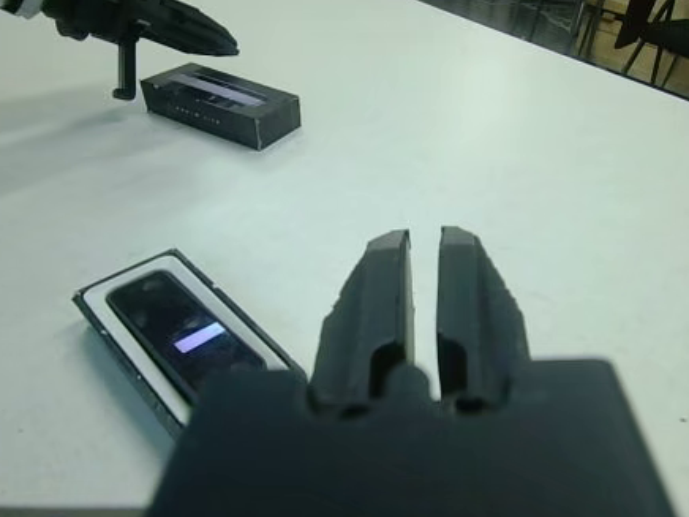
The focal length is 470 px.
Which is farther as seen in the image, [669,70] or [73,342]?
[669,70]

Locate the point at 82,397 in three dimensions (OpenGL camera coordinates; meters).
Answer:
(-0.110, -0.059, -0.220)

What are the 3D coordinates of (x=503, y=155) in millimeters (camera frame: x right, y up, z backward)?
(132, 87, -378)

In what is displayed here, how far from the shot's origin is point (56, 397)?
22.0 centimetres

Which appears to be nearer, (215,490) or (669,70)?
(215,490)

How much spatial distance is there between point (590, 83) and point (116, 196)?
484 mm

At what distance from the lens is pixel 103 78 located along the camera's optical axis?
47.2cm

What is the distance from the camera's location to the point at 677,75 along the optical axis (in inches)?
85.96

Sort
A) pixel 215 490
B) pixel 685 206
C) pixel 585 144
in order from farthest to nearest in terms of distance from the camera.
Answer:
pixel 585 144 → pixel 685 206 → pixel 215 490

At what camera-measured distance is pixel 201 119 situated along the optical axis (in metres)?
0.39

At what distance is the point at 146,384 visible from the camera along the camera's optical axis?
0.648 feet

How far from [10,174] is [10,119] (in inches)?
3.46

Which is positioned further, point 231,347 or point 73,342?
point 73,342

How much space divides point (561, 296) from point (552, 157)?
0.17 meters

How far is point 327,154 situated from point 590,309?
0.740 feet

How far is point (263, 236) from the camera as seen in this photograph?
0.986ft

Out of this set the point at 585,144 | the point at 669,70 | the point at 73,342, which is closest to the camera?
the point at 73,342

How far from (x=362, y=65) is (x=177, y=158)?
24.6 cm

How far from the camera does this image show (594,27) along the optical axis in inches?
93.16

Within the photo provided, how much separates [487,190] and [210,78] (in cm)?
25.1

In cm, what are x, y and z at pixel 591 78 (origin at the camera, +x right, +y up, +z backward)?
(28.9, 21.3, -51.3)

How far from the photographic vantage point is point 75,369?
231 millimetres

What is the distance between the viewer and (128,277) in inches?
9.54
